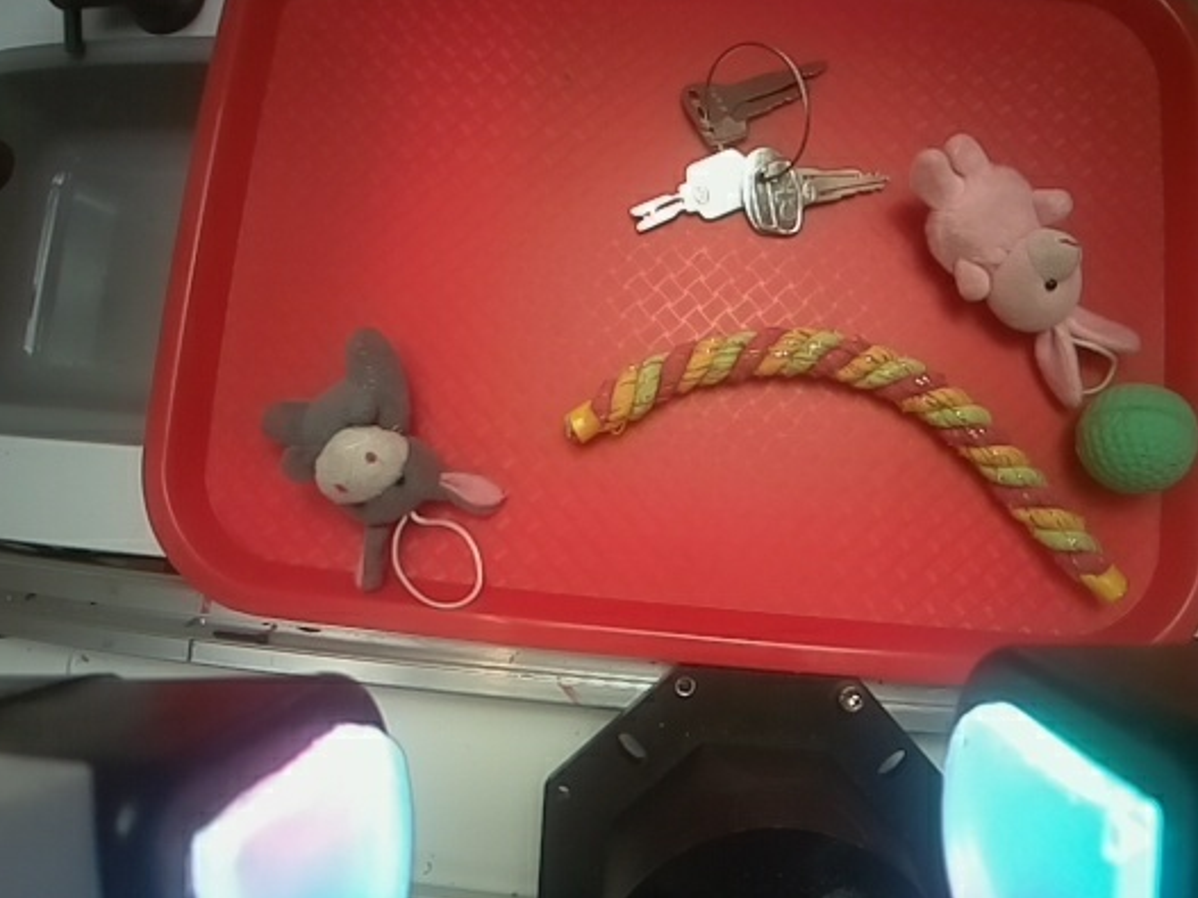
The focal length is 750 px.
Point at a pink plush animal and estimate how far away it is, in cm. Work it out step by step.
Pixel: (1010, 260)
Edges: (925, 151), (1118, 353)
Span in pixels = √((1118 - 925)² + (353 - 151)²) = 279 px
Physical span ≈ 10.7 cm
Depth = focal length × physical span / span in pixels = 750 × 10.7 / 279 = 28.8 cm
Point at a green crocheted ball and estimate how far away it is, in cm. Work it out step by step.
Pixel: (1135, 437)
Edges: (1138, 385), (1138, 492)
Span in pixels = 492 - 385 = 107 px
Physical span ≈ 3.8 cm
Depth = focal length × physical span / span in pixels = 750 × 3.8 / 107 = 26.6 cm
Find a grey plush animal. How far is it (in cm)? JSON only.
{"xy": [367, 453], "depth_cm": 26.5}
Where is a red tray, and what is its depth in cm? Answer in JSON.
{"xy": [467, 155], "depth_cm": 30.1}
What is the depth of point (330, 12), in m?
0.308
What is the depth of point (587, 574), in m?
0.283
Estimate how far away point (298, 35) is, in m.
0.307
